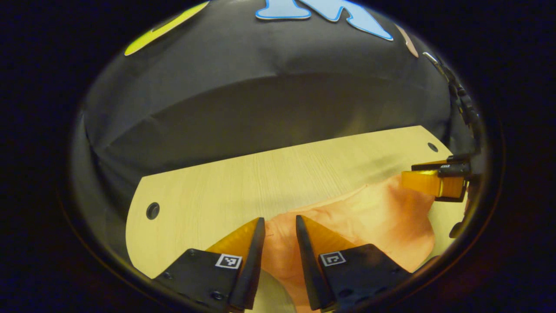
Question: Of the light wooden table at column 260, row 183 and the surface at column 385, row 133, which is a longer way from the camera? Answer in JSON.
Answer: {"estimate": "surface at column 385, row 133"}

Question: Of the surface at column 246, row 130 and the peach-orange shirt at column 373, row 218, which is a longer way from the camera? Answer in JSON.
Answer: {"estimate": "surface at column 246, row 130"}

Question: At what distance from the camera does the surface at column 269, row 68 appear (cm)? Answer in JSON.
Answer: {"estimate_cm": 22.1}

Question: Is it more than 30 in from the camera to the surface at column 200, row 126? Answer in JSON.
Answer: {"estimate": false}

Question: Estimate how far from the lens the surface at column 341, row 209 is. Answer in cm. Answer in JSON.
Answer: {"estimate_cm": 19.9}

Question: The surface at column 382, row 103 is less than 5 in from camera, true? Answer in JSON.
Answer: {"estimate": false}

